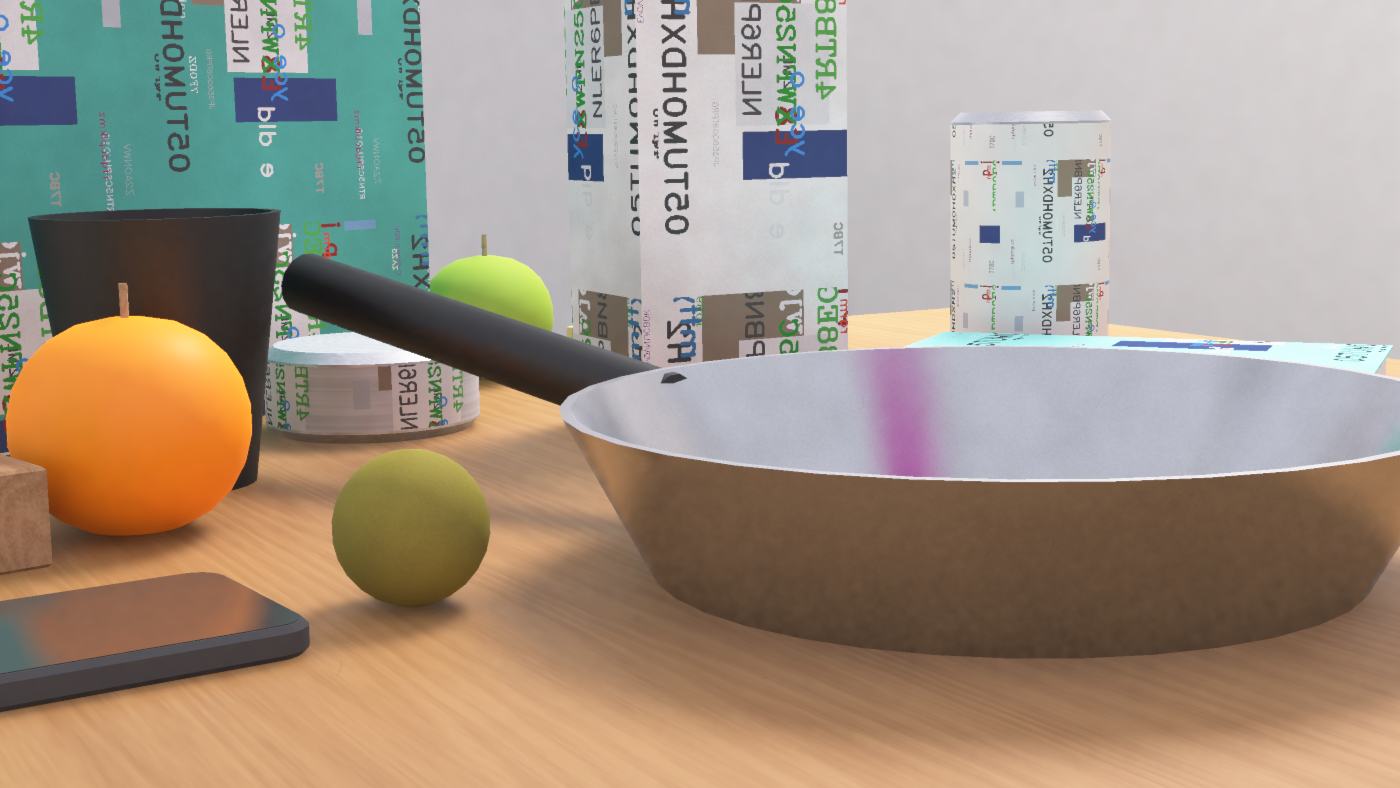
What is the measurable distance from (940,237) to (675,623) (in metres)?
3.40

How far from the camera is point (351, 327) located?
0.66m

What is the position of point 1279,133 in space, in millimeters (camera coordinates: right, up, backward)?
(1001, 450, -3295)

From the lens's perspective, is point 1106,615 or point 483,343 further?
point 483,343

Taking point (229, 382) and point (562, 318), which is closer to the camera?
point (229, 382)

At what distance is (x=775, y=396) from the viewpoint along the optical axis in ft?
2.00

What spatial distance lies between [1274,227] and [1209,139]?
0.20m

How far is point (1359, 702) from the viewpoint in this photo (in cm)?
39.3

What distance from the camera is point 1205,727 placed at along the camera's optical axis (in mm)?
379

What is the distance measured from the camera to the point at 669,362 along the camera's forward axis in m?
0.72

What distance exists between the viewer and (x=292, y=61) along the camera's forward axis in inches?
31.60

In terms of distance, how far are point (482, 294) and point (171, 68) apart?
184 mm

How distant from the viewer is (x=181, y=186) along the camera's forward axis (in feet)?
2.51

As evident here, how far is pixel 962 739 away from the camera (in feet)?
1.23

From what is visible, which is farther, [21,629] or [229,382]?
[229,382]

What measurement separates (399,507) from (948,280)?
340.3 cm

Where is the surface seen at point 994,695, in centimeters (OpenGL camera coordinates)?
(6.2, -6.4, -40.2)
